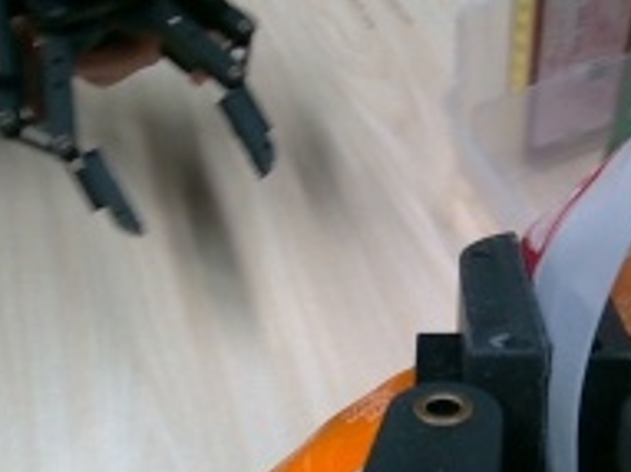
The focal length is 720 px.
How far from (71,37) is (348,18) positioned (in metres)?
0.241

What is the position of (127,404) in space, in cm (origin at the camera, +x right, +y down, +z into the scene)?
(-8.3, 7.7, 34.7)

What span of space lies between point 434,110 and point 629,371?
1.252 feet

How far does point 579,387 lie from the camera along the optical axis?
0.070 metres

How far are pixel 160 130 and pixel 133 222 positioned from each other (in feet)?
0.517

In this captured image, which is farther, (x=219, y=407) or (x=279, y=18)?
(x=279, y=18)

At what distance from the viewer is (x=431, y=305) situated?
1.149ft

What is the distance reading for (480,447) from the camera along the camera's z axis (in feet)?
0.205

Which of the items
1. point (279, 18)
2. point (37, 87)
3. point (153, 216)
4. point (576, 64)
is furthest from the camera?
point (279, 18)

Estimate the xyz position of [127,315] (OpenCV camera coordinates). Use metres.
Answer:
(-0.091, 0.039, 0.379)

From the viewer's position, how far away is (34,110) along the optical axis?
0.325m

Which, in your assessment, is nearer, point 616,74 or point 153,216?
point 616,74

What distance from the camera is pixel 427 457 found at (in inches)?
2.44

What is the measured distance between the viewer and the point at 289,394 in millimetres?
334

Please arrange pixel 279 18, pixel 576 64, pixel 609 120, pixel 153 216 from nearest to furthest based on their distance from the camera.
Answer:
pixel 576 64 < pixel 609 120 < pixel 153 216 < pixel 279 18

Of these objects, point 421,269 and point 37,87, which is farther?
point 421,269

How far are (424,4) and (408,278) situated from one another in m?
0.242

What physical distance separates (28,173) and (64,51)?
6.20 inches

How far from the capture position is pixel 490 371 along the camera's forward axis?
2.90 inches

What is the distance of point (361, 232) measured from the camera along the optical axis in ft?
1.272

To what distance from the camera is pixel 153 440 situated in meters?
0.332

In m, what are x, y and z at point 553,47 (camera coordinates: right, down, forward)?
(0.116, -0.092, 0.336)

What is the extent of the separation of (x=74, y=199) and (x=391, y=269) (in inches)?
7.49
